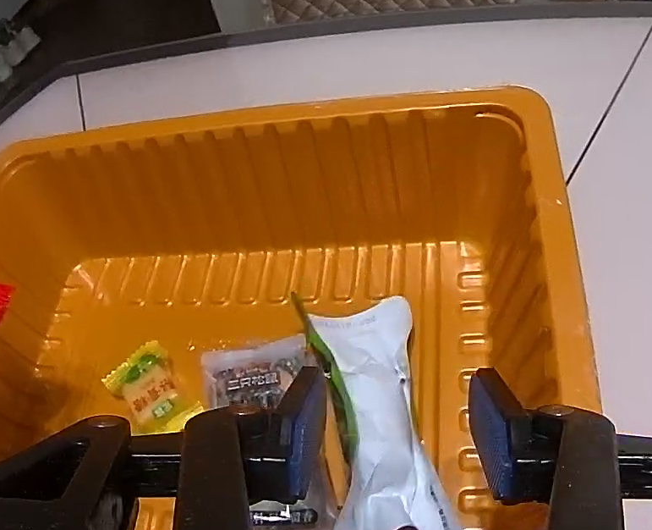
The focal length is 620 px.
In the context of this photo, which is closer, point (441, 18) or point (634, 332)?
point (634, 332)

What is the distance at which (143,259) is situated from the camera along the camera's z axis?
32.4 cm

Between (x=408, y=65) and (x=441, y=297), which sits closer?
(x=441, y=297)

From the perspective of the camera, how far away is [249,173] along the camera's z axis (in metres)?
0.281

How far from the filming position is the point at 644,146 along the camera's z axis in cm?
29.8

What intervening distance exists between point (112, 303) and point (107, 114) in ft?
0.566

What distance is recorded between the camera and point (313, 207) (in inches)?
11.27

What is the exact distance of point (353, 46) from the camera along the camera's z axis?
0.403 metres

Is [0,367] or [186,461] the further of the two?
[0,367]

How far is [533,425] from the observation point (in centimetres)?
9.7

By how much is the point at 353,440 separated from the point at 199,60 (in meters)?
0.322

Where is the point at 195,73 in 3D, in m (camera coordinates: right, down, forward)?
(-0.094, -0.133, 0.426)

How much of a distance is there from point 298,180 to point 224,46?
0.210 meters

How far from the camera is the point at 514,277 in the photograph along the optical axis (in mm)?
228

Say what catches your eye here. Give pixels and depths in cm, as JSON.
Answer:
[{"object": "grey packet", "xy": [251, 378], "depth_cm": 23.8}, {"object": "yellow candy", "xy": [145, 384], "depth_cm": 25.9}]

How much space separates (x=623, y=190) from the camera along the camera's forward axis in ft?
0.933

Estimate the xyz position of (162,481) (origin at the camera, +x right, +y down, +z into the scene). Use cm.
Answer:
(-2.5, 3.2, 8.9)

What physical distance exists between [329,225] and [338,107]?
5.8 cm
